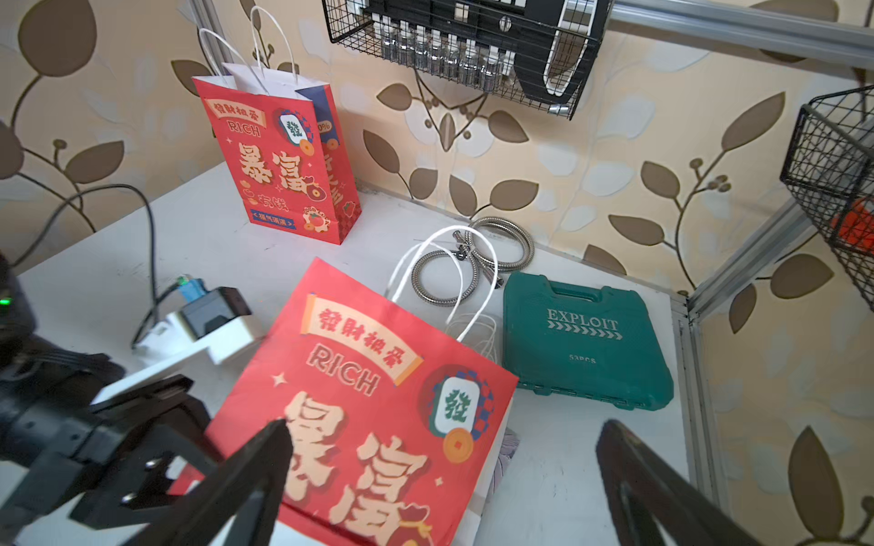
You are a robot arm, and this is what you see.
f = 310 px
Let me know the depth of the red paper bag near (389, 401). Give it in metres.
Around 0.259 m
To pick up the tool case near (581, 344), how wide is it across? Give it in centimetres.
Around 25.5 cm
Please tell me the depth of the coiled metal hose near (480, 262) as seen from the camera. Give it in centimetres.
Around 61.2 cm
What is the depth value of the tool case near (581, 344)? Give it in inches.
Around 18.8 in
